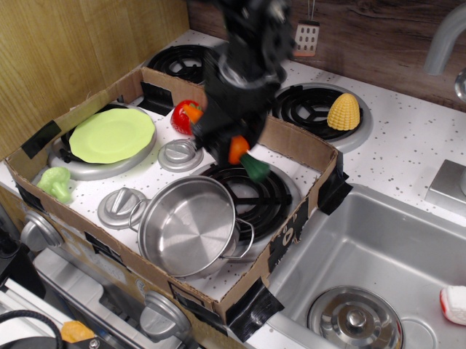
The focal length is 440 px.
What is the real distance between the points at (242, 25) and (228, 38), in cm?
1.4
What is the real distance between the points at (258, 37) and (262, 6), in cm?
4.5
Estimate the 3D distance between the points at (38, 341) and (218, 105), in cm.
23.4
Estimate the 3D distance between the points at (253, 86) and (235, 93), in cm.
1.8
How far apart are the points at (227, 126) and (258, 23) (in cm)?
12.5
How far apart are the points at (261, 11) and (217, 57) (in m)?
0.083
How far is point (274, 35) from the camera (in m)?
0.316
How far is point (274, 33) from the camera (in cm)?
31.5
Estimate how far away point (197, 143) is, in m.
0.398
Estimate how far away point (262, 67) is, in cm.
35.0
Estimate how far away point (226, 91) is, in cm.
37.7
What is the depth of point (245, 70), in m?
0.348
